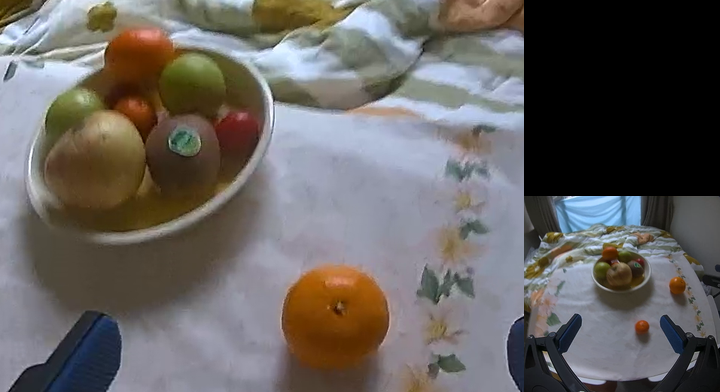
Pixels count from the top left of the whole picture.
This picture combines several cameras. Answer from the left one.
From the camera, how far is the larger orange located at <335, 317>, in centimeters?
22.6
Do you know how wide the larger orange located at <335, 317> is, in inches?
2.3
